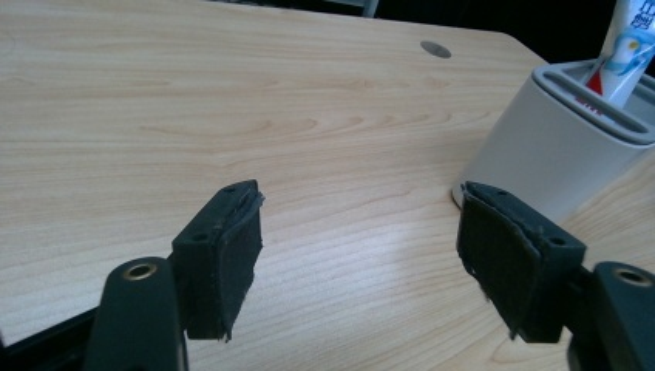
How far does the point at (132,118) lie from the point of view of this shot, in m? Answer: Its depth is about 0.252 metres.
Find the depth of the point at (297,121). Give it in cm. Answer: The point at (297,121) sits about 30.1 centimetres away.
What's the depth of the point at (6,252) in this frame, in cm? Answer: I'd estimate 17.0 centimetres.
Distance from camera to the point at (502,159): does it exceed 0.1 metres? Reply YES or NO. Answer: YES
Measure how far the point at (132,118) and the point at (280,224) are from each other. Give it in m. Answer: Approximately 0.143 metres.
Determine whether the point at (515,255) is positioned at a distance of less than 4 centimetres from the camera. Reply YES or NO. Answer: NO
